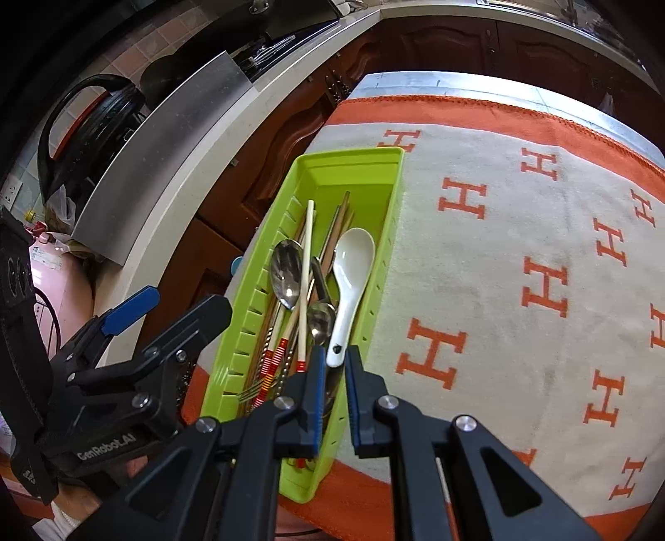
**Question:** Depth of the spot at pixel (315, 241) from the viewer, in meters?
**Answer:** 0.253 meters

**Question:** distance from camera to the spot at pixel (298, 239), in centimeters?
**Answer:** 25.8 centimeters

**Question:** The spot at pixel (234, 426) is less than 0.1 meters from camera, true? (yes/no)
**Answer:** yes

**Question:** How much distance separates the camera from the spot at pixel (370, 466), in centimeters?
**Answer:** 15.9 centimeters

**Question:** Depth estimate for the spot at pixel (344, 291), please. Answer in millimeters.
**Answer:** 207 millimeters

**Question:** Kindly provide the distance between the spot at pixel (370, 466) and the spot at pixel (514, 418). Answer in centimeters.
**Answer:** 11.6 centimeters

